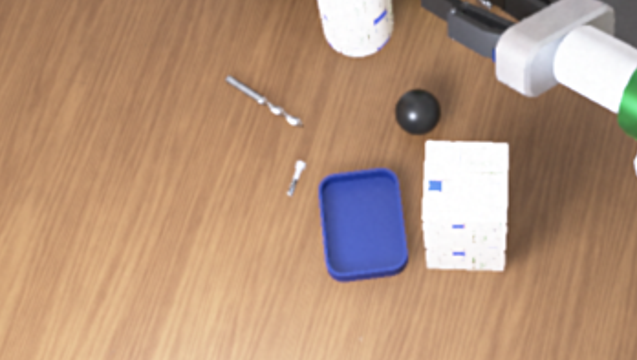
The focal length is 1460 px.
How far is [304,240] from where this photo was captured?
4.296 ft

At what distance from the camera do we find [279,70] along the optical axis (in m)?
1.376

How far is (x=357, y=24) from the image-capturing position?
1311mm

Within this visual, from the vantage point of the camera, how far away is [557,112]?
1332 millimetres

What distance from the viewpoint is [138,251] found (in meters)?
1.321

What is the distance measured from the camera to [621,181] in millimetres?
1300
